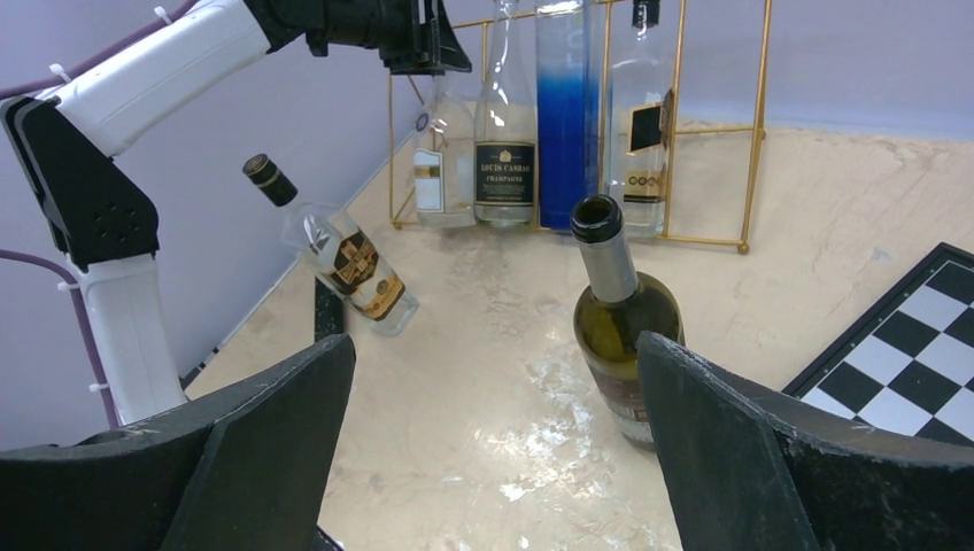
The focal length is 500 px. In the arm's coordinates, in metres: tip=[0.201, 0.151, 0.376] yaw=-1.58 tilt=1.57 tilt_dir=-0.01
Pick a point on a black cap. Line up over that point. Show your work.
Black cap: at (596, 212)
Spot straight below the gripper: below the picture
Error right in the picture ≈ 0.037 m
Error up in the picture ≈ 0.136 m
Picture right, in the arm's axes = (cos(yaw), sin(yaw)) = (cos(-1.58), sin(-1.58)) = (-0.009, -1.000)
Picture up, in the arm's axes = (-sin(yaw), cos(yaw)) = (1.000, -0.009)
Move = error right × picture right + error up × picture up = 0.037 × (-0.009, -1.000) + 0.136 × (1.000, -0.009) = (0.136, -0.038) m
Target = tip + move = (0.201, 0.151) + (0.136, -0.038) = (0.337, 0.113) m
Length of the move = √(0.136² + (-0.038)²) = 0.141 m
Lined up before the move (within 0.02 m)? 0.141 ≥ 0.02, so no
